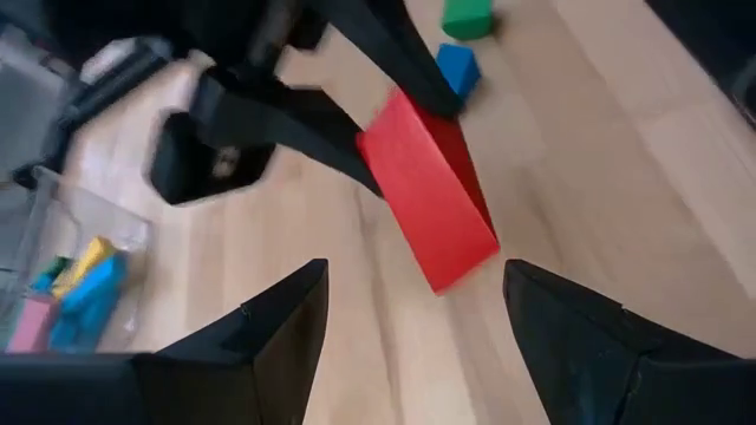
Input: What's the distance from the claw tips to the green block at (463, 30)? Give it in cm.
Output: 25.4 cm in a straight line.
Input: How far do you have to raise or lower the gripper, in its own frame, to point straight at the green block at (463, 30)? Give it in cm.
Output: Move the gripper 9.1 cm up.
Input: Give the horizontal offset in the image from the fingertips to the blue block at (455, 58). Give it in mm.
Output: Should be 42 mm to the right.
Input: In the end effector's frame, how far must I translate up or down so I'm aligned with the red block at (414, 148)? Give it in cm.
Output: The gripper should go 3.4 cm up.
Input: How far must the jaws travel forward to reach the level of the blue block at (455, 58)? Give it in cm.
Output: About 19.8 cm, forward only.
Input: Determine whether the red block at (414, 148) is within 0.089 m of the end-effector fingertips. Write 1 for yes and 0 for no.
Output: 1
